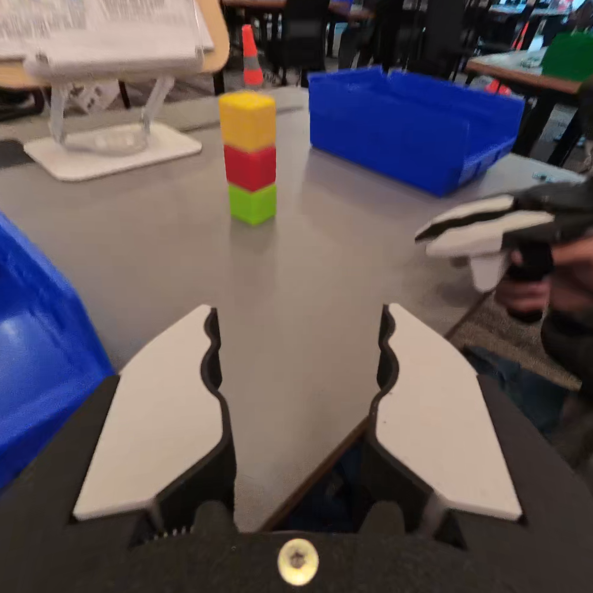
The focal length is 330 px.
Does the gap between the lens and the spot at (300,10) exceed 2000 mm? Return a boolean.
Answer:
True
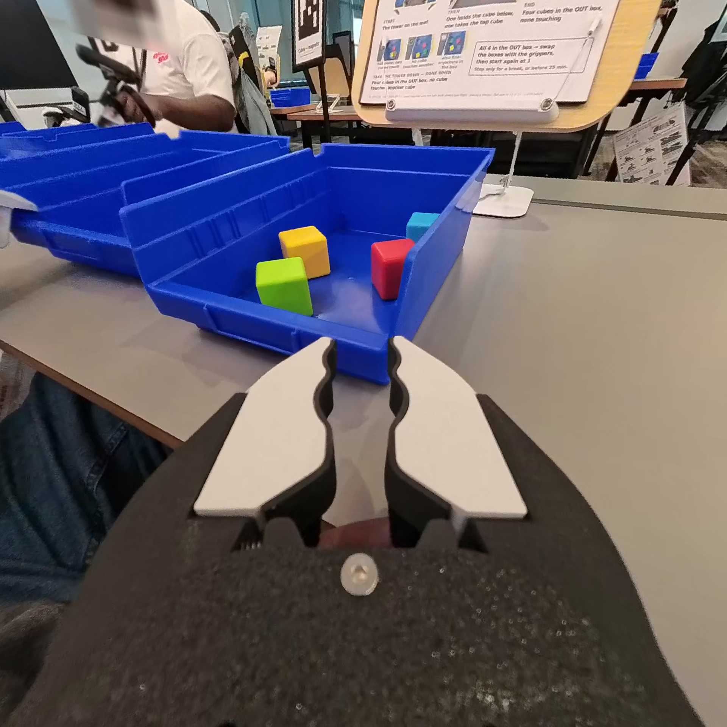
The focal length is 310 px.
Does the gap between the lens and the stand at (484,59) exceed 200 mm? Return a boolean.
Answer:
True
